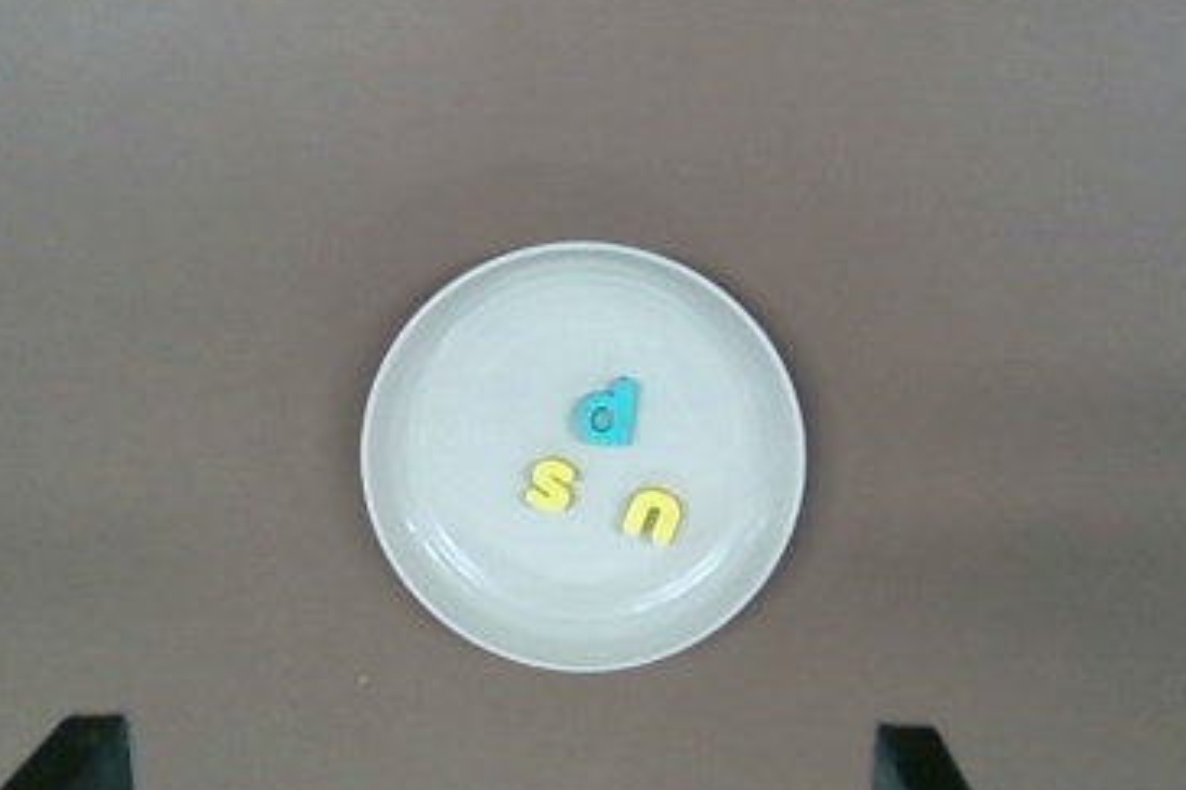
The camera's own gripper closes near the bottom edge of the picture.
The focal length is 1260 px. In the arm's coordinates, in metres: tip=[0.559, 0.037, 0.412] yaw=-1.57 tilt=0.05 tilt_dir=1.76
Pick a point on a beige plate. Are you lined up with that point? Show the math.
Beige plate: pixel (443, 551)
Going straight down, the gripper lands at: (611, 312)
Error right in the picture ≈ -0.079 m
Error up in the picture ≈ -0.111 m
Picture right, in the arm's axes = (cos(yaw), sin(yaw)) = (cos(-1.57), sin(-1.57)) = (0.001, -1.000)
Picture up, in the arm's axes = (-sin(yaw), cos(yaw)) = (1.000, 0.001)
Move = error right × picture right + error up × picture up = -0.079 × (0.001, -1.000) + (-0.111) × (1.000, 0.001) = (-0.111, 0.079) m
Goal = tip + move = (0.559, 0.037) + (-0.111, 0.079) = (0.448, 0.116) m
Length of the move = √((-0.111)² + 0.079²) = 0.136 m
Lined up (within 0.02 m)? 0.136 ≥ 0.02, so no
